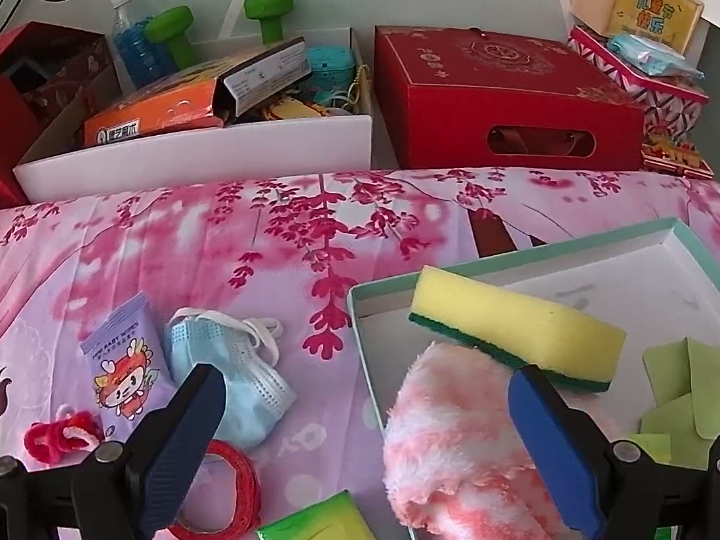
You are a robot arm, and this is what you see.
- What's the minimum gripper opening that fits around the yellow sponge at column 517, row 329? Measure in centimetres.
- about 2.8 centimetres
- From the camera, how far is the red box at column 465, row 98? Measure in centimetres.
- about 39.1 centimetres
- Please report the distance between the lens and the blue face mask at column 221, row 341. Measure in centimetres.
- about 21.7 centimetres
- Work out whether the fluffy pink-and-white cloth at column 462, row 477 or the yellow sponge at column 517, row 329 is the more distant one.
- the yellow sponge
